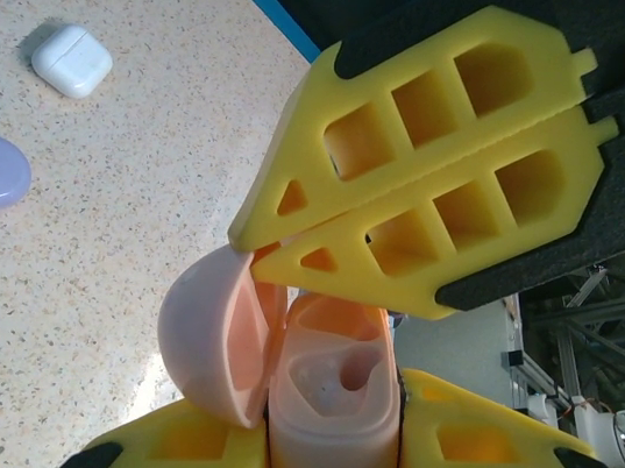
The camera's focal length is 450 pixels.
(1) Does the spot at pixel (597, 168) lie beyond 170 millimetres of the camera? Answer yes or no.
Solution: No.
(2) Tell me the distance from the viewpoint to the pink charging case at (329, 417). I need it in mm.
Solution: Around 67 millimetres.
(3) Depth check: which is nearer the camera, the spot at pixel (598, 440) or the spot at pixel (241, 12)?
Solution: The spot at pixel (241, 12).
(4) Pick the farther one: the spot at pixel (164, 429) or the spot at pixel (499, 333).
Solution: The spot at pixel (499, 333).
(5) what is distance between the spot at pixel (597, 168) and the spot at pixel (167, 422)
I need it in mm.
Solution: Around 78 millimetres.
(6) How far away does the spot at pixel (167, 422) sit from the point where this was shot? I need it in mm.
Solution: Around 69 millimetres.
